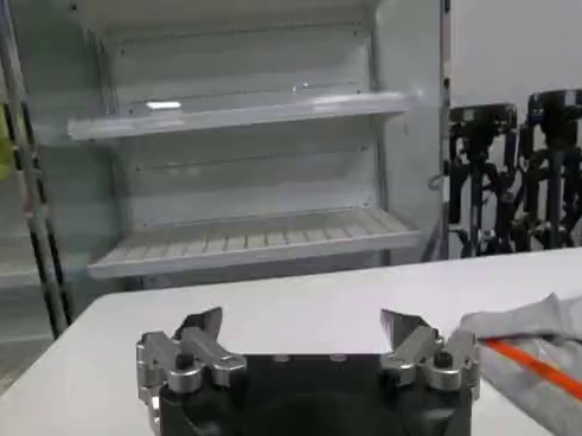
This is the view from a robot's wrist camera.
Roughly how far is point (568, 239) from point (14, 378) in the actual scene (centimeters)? approximately 179.5 centimeters
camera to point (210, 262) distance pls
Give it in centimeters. approximately 105.1 centimeters
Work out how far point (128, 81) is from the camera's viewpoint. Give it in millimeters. approximately 1301 millimeters
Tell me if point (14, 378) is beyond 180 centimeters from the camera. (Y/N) N
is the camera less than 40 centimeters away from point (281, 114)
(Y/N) N
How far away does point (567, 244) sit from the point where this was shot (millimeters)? approximately 1288 millimeters
